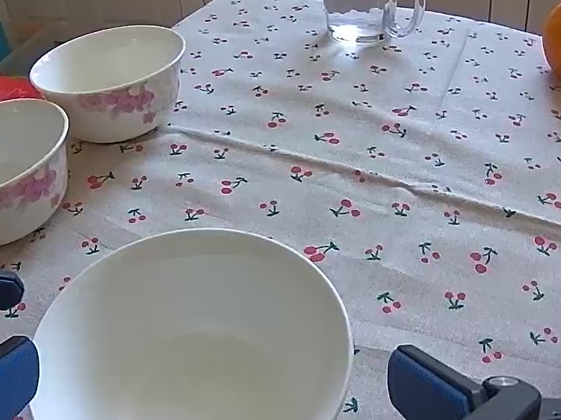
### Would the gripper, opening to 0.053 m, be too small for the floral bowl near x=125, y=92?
yes

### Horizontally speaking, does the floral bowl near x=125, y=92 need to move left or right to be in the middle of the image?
right

